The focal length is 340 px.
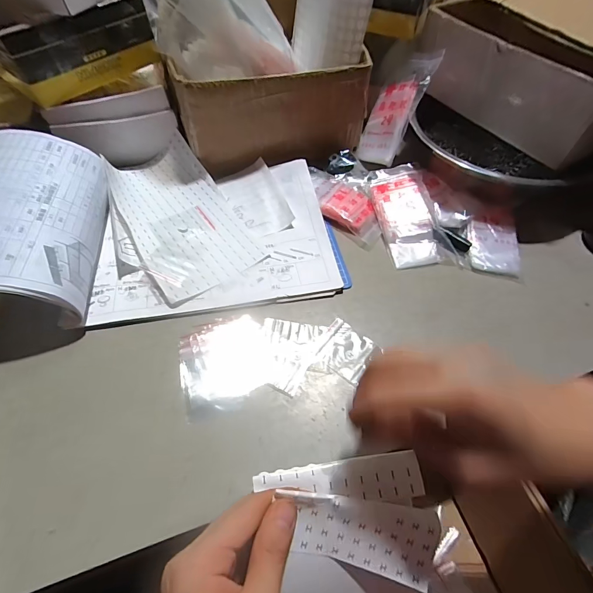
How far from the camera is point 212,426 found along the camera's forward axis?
28.5cm

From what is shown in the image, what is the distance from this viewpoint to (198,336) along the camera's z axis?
0.33 metres

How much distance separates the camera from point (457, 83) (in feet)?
1.47

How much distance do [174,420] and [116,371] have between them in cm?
8.0

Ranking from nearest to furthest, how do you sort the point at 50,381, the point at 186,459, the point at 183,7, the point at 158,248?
1. the point at 186,459
2. the point at 50,381
3. the point at 158,248
4. the point at 183,7

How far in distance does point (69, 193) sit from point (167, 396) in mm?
241

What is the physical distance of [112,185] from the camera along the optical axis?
1.352 feet

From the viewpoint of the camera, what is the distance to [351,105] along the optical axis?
1.524 feet

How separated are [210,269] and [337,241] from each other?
0.504 feet

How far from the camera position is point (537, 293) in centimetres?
37.7

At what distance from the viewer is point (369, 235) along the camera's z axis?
0.42 metres

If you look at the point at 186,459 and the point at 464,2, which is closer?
the point at 186,459

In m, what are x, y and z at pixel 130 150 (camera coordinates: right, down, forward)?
(-0.234, -0.205, 0.478)

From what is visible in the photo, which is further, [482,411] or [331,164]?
[331,164]

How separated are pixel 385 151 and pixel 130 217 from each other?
13.50 inches

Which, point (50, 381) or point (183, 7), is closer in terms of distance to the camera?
point (50, 381)

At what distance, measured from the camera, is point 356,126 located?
0.49m

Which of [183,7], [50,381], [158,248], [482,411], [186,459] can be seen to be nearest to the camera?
[482,411]

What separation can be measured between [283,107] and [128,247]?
10.17 inches

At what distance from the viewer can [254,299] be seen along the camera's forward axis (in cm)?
35.7

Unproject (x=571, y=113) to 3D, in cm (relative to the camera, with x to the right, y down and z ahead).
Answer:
(29.3, -19.5, 36.3)

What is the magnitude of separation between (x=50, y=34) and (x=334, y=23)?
1.087 feet

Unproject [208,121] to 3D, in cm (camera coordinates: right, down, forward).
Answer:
(-10.9, -21.8, 42.3)
